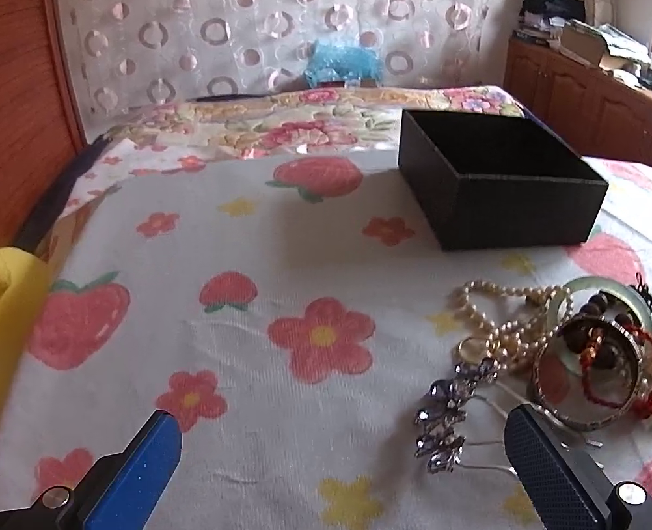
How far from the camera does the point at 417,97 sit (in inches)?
52.17

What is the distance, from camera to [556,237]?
0.847 feet

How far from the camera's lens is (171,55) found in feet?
5.707

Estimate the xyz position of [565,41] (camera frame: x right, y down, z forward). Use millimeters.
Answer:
(1154, -1137, 1492)

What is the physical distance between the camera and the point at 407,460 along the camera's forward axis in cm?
15.2

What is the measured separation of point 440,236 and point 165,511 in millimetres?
225

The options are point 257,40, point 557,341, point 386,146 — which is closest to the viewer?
point 557,341

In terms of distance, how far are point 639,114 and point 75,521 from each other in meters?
1.806

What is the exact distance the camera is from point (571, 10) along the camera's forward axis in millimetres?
1528

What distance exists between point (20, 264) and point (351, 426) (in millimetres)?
490

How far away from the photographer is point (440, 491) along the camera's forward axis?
14.0 centimetres

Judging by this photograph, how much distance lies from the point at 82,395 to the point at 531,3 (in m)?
2.491

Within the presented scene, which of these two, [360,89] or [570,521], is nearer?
[570,521]

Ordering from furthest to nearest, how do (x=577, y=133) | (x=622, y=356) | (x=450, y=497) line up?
(x=577, y=133) → (x=622, y=356) → (x=450, y=497)

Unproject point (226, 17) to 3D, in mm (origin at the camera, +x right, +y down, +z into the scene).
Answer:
(-504, -1234, 1675)

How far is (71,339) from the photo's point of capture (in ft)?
0.673

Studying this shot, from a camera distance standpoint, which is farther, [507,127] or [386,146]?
[386,146]

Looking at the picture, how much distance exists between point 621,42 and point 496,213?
1.824 m

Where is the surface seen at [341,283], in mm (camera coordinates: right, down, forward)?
(9, 11, 237)

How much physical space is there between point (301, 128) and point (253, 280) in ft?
3.307

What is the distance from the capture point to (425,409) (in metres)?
0.164

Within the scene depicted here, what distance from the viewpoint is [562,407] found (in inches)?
6.49

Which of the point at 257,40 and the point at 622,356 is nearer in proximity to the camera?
the point at 622,356
